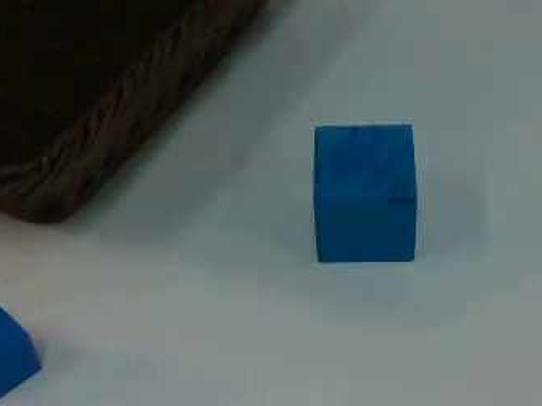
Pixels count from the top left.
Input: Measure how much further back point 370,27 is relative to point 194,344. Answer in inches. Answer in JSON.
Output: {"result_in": 6.2}
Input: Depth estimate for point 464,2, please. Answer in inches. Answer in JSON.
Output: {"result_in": 25.3}
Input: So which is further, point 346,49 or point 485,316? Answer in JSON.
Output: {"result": "point 346,49"}
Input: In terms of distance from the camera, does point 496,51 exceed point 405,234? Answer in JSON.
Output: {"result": true}
